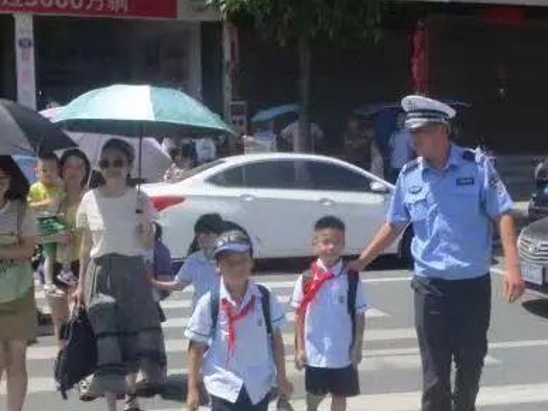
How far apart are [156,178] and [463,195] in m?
8.37

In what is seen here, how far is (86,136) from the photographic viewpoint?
1210 centimetres

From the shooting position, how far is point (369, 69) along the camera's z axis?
1992 cm

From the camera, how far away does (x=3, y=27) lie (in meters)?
18.7

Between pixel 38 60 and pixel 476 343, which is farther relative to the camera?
pixel 38 60

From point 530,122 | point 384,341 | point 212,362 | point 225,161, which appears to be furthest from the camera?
point 530,122

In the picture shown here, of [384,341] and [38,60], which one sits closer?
[384,341]

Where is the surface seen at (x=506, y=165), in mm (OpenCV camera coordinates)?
(5154, -877, 20795)

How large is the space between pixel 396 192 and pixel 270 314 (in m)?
1.08

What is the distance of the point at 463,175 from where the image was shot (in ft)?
16.0

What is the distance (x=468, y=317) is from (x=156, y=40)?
48.7 feet

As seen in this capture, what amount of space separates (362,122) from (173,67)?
3962 millimetres

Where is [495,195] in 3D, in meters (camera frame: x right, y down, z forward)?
(1.15, -0.05, 4.89)

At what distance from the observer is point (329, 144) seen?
1995 centimetres

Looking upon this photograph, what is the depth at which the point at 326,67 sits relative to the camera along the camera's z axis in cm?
1948

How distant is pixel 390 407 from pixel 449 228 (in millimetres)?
1729

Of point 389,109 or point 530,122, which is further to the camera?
point 530,122

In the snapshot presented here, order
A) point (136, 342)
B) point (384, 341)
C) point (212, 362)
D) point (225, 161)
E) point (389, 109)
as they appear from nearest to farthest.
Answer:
point (212, 362) < point (136, 342) < point (384, 341) < point (225, 161) < point (389, 109)

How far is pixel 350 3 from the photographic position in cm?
1396

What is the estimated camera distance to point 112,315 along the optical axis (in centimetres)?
536

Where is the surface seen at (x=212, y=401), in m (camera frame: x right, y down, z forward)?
(-0.28, 0.89, 4.34)

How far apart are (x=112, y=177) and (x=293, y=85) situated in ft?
46.0

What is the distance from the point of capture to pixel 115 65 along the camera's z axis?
61.9 ft
